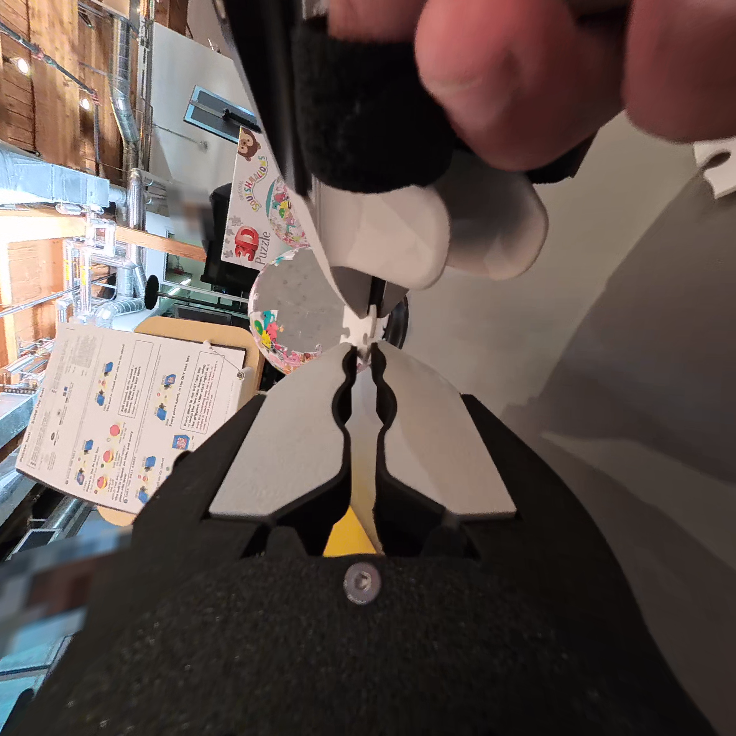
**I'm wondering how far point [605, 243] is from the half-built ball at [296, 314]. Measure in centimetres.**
approximately 19.3 centimeters

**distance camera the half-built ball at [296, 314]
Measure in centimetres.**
approximately 24.3 centimeters

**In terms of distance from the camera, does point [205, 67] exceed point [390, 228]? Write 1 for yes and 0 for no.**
1

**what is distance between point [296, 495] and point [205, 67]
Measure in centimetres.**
approximately 738.7 centimeters

